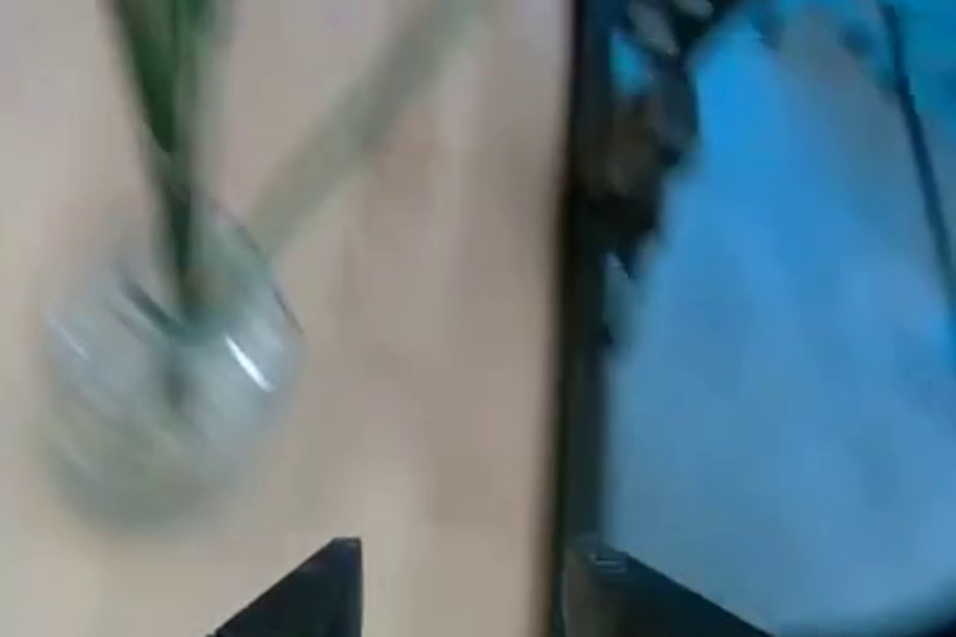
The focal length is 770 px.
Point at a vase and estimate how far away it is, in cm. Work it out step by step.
Position in the image: (167, 381)
Edges: (46, 366), (296, 366)
Apparent size = 296 − 46 = 250 px
Physical size ≈ 8.5 cm
Depth = focal length × physical size ÷ apparent size = 770 × 8.5 ÷ 250 = 26.2 cm
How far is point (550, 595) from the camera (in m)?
0.293
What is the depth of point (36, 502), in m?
0.232
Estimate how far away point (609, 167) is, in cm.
33.2
